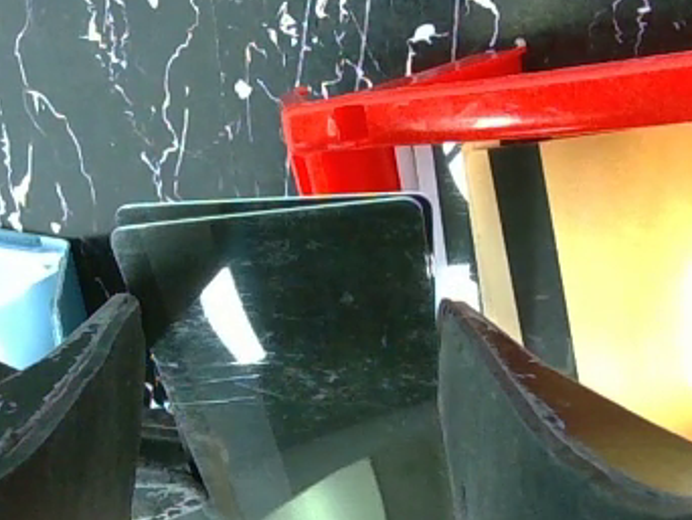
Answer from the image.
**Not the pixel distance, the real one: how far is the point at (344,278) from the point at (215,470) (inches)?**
2.1

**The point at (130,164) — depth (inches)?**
12.2

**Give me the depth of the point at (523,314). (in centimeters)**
20.6

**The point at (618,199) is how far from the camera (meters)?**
0.183

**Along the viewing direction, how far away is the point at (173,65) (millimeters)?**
280

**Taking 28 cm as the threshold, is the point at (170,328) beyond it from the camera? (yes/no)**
no

